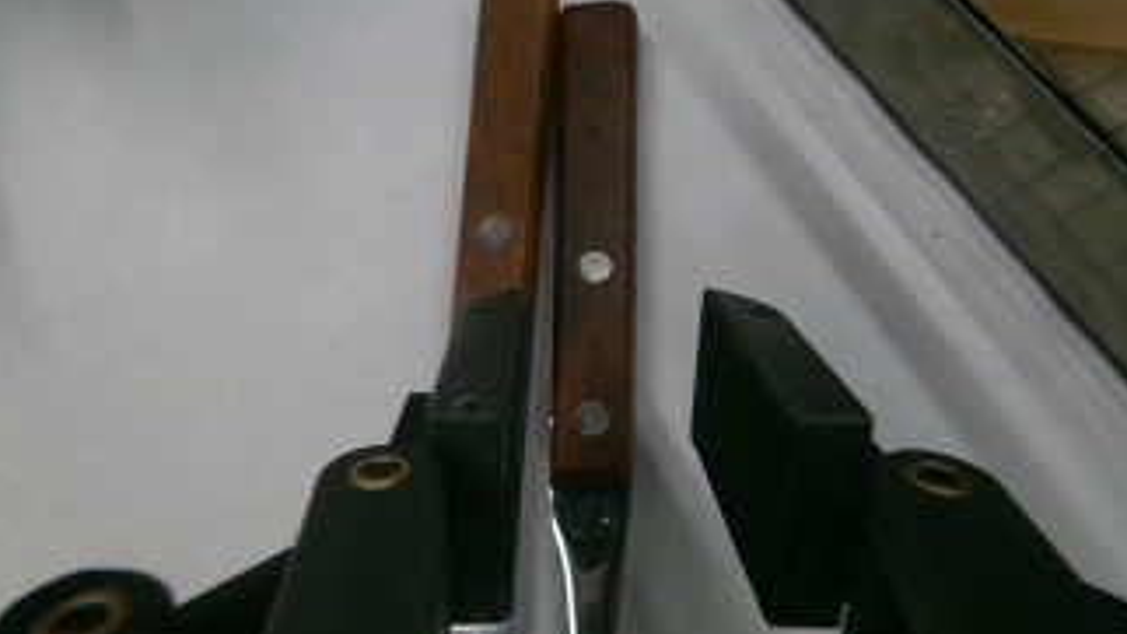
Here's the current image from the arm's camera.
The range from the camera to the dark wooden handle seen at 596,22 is 15.2 cm.
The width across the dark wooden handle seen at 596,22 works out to 1.3 cm.
